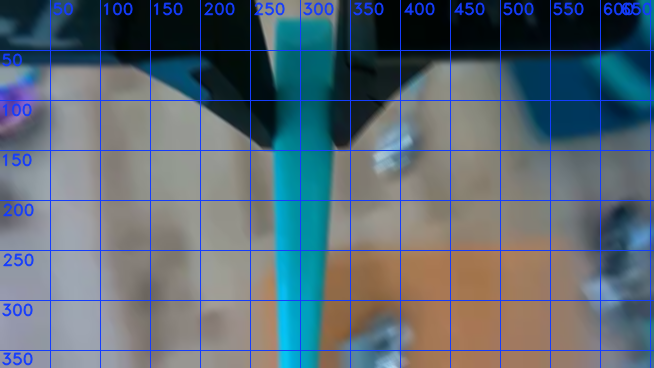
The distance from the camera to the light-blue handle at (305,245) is 103 mm.
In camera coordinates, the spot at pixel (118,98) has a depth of 250 mm.
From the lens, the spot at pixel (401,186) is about 263 mm away.
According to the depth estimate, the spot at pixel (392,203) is 261 mm from the camera.
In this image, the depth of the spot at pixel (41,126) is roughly 242 mm.
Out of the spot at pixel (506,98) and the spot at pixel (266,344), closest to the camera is the spot at pixel (266,344).
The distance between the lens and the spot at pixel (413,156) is 267 mm.
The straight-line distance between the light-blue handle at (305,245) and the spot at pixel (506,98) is 258 mm.
